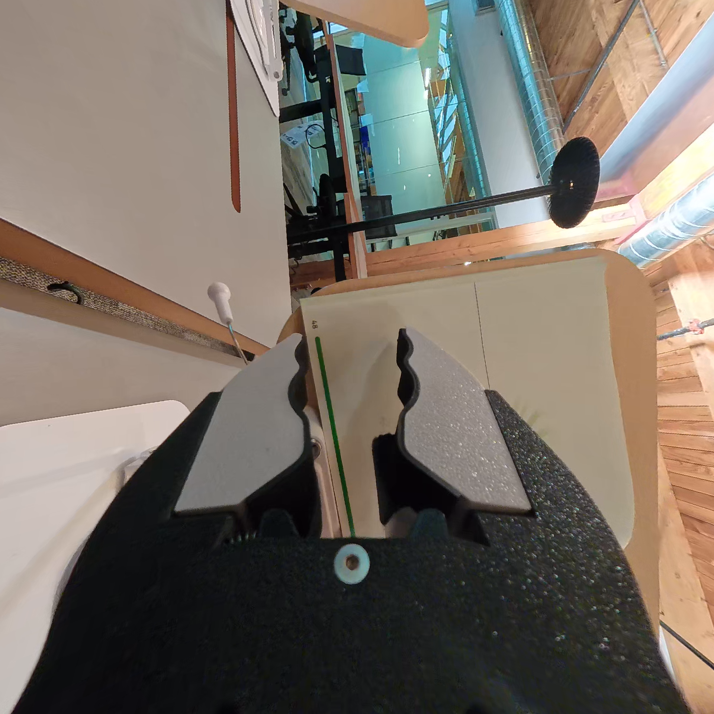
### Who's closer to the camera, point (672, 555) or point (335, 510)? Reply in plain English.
Point (335, 510) is closer to the camera.

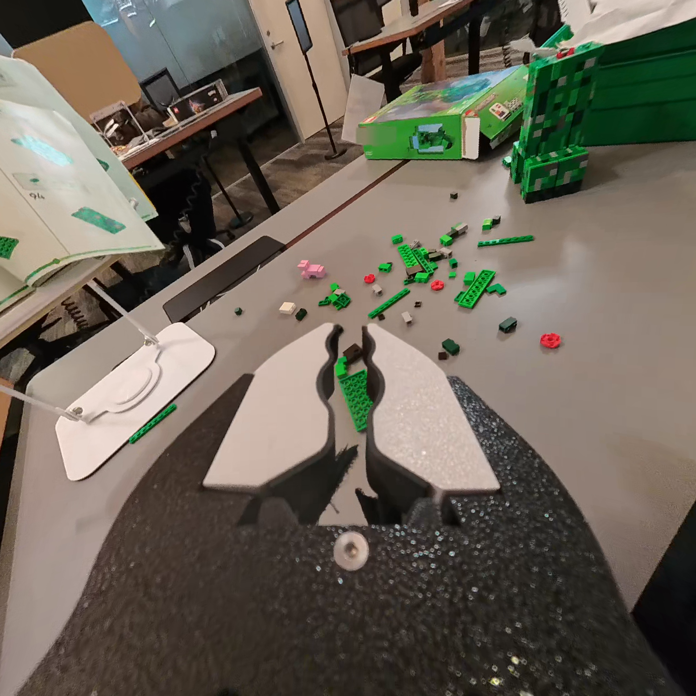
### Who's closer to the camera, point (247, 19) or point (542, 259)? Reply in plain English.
Point (542, 259) is closer to the camera.

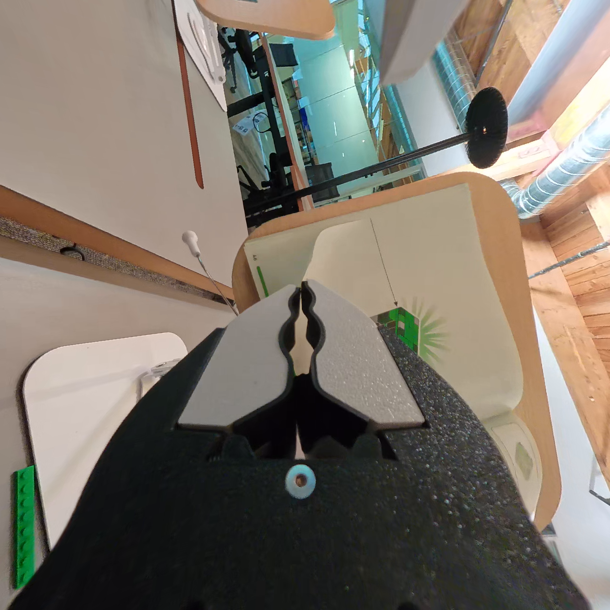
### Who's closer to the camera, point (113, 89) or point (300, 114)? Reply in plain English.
Point (113, 89) is closer to the camera.

